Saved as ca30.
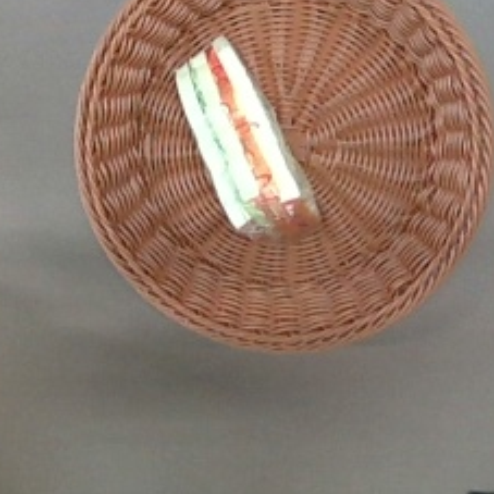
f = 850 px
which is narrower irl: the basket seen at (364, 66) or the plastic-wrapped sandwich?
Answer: the plastic-wrapped sandwich
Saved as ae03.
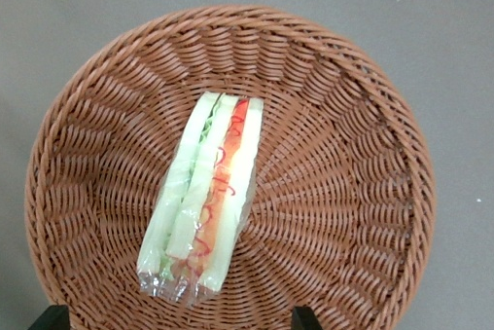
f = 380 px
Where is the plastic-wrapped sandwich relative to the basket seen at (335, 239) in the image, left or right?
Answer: left
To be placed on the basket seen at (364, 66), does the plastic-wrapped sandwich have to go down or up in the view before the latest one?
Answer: up
